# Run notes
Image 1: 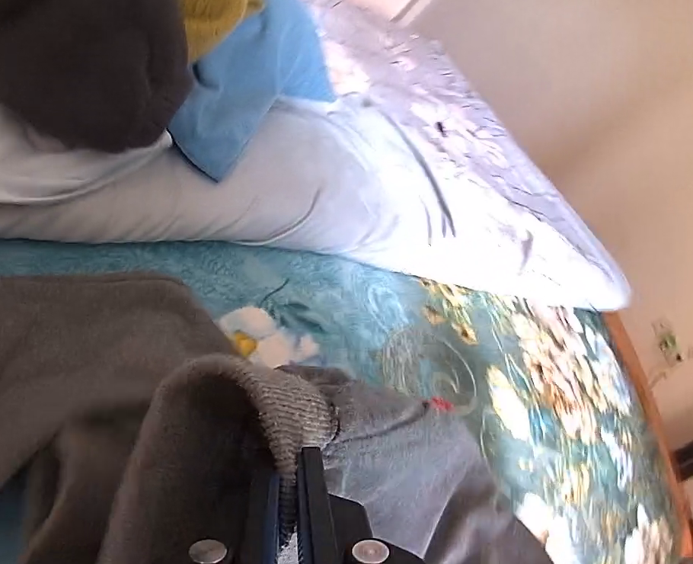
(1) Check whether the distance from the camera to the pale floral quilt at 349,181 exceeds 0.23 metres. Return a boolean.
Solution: true
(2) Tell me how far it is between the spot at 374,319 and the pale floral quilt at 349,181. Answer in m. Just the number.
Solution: 0.137
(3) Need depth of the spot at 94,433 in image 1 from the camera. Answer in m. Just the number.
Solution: 0.135
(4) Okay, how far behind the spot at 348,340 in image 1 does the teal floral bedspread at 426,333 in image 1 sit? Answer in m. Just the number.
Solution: 0.060
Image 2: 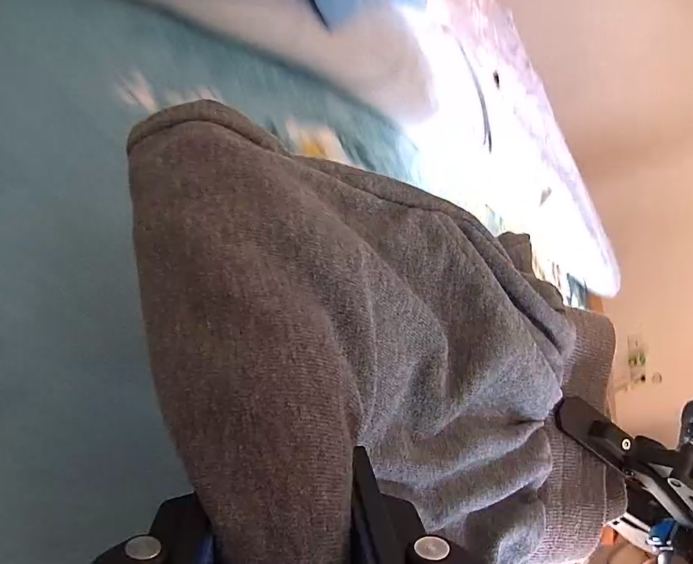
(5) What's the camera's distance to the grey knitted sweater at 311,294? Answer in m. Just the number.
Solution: 0.112
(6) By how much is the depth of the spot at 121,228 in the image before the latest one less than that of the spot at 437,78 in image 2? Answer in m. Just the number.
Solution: 0.365
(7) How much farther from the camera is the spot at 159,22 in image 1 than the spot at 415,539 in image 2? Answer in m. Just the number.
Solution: 0.138
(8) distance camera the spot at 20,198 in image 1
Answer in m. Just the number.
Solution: 0.209
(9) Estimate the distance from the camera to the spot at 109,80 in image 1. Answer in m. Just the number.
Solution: 0.220
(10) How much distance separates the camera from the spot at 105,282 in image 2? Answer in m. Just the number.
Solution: 0.252
